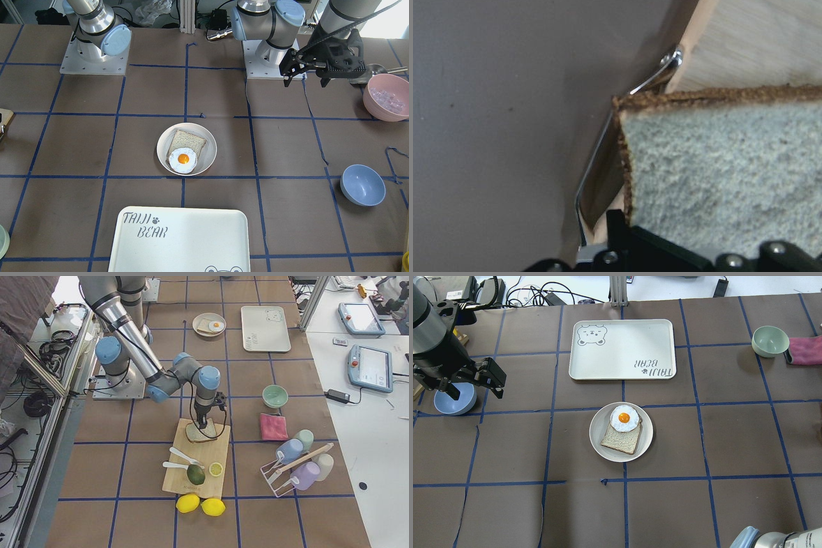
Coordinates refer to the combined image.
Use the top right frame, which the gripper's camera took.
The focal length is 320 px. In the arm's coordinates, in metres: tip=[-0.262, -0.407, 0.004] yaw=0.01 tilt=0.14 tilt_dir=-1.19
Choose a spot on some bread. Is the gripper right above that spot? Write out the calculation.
Bread: pixel (724, 170)
Spot straight below the gripper: (621, 220)
Error right in the picture ~ 0.039 m
Error up in the picture ~ 0.039 m
Picture right, in the arm's axes = (cos(yaw), sin(yaw)) = (cos(0.01), sin(0.01)) = (1.000, 0.010)
Picture up, in the arm's axes = (-sin(yaw), cos(yaw)) = (-0.010, 1.000)
Move = error right * picture right + error up * picture up = 0.039 * (1.000, 0.010) + 0.039 * (-0.010, 1.000) = (0.039, 0.039) m
Target = tip + move = (-0.262, -0.407) + (0.039, 0.039) = (-0.223, -0.368) m
Length of the move = sqrt(0.039**2 + 0.039**2) = 0.055 m
Lined up (within 0.02 m)? 0.055 >= 0.02, so no
